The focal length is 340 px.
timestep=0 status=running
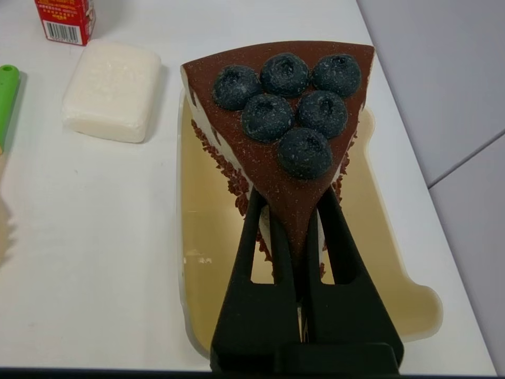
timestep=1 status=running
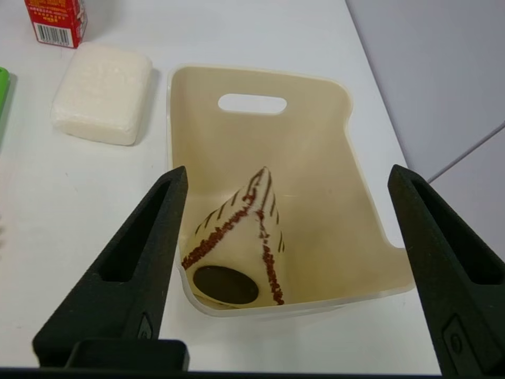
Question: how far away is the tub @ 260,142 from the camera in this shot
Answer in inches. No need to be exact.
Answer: 9 in

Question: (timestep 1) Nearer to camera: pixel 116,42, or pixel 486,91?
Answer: pixel 486,91

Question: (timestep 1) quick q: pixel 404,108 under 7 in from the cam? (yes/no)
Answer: no

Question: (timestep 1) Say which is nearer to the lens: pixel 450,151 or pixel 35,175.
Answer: pixel 35,175

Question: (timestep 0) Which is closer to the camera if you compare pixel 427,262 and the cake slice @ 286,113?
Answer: the cake slice @ 286,113

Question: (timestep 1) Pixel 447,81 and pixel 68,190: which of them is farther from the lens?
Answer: pixel 447,81

